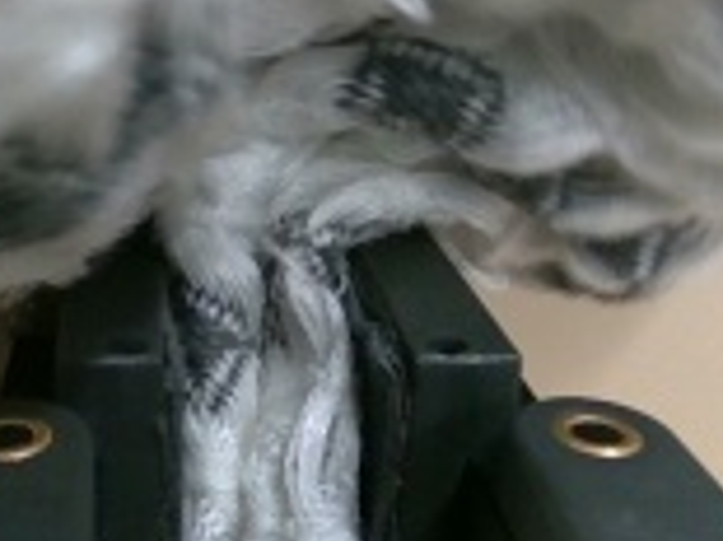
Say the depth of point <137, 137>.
3.1 in
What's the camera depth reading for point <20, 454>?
2.7 in
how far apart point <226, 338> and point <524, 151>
1.2 in
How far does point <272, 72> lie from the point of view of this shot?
3.4 in
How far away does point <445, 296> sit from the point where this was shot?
3.5 in
